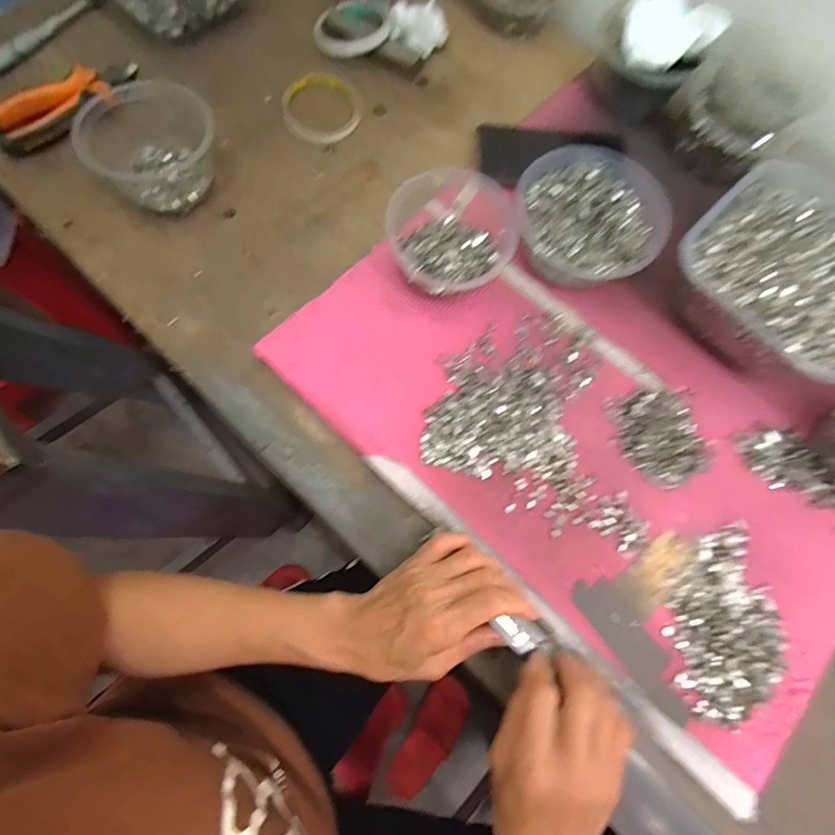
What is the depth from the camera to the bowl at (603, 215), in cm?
45.0
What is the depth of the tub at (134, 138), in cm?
45.0
